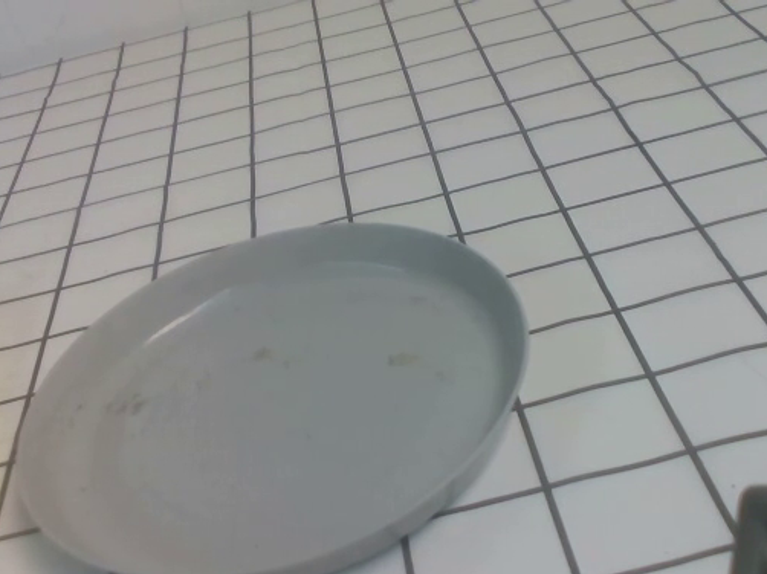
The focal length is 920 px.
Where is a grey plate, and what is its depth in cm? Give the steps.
Position in the image: (281, 405)
Edges: (29, 510), (521, 313)
Size in pixels = sqrt((521 - 29)^2 + (510 - 313)^2) = 530 px
Physical size: about 18.8 cm
Distance from the camera = focal length * physical size / size in pixels = 920 * 18.8 / 530 = 32.6 cm
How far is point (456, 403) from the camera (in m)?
0.34
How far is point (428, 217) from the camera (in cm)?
44.2
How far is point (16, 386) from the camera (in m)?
0.40
